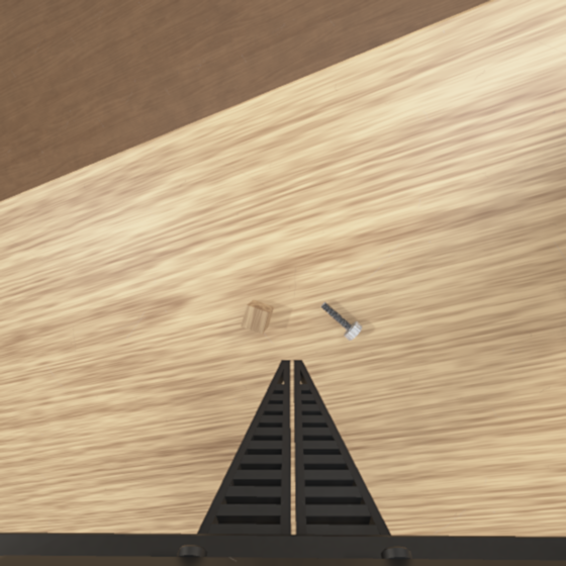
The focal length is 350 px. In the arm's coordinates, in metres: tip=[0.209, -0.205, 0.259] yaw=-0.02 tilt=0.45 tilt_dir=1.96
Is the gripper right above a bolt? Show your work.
Bolt: pixel (343, 322)
Spot straight below the gripper: (331, 278)
Offset right in the image: about 0.010 m
Offset up in the image: about -0.031 m
Image right, in the arm's axes = (cos(yaw), sin(yaw)) = (cos(-0.02), sin(-0.02)) = (1.000, -0.020)
Image up, in the arm's axes = (-sin(yaw), cos(yaw)) = (0.020, 1.000)
Move = offset right * image right + offset up * image up = 0.010 * (1.000, -0.020) + (-0.031) * (0.020, 1.000) = (0.009, -0.031) m
New position = tip + move = (0.209, -0.205) + (0.009, -0.031) = (0.218, -0.236) m
Distance to move = sqrt(0.009^2 + (-0.031)^2) = 0.032 m
Lined up (within 0.02 m)? 0.032 >= 0.02, so no
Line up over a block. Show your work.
Block: pixel (257, 316)
Spot straight below the gripper: (331, 278)
Offset right in the image: about -0.053 m
Offset up in the image: about -0.027 m
Image right, in the arm's axes = (cos(yaw), sin(yaw)) = (cos(-0.02), sin(-0.02)) = (1.000, -0.020)
Image up, in the arm's axes = (-sin(yaw), cos(yaw)) = (0.020, 1.000)
Move = offset right * image right + offset up * image up = -0.053 * (1.000, -0.020) + (-0.027) * (0.020, 1.000) = (-0.054, -0.026) m
New position = tip + move = (0.209, -0.205) + (-0.054, -0.026) = (0.155, -0.231) m
Distance to move = sqrt((-0.054)^2 + (-0.026)^2) = 0.060 m
Lined up before the move (within 0.02 m)? 0.060 >= 0.02, so no
